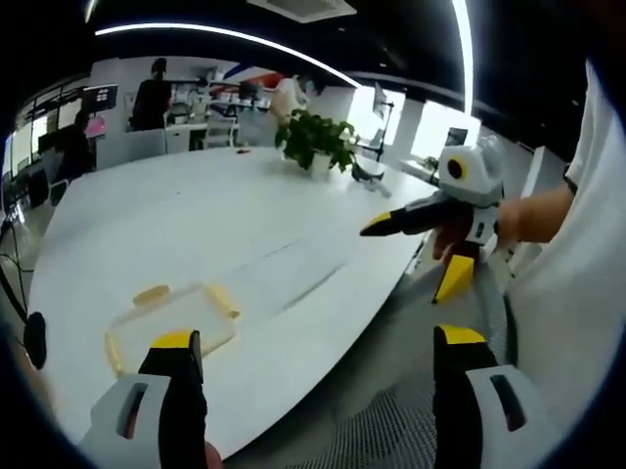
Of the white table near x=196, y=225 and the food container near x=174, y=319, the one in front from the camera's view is the food container.
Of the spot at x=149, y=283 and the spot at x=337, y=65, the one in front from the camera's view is the spot at x=149, y=283.
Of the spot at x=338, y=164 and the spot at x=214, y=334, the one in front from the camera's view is the spot at x=214, y=334.
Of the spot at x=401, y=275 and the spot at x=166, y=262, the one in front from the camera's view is the spot at x=166, y=262.
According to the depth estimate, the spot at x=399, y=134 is 4.756 m from the camera.
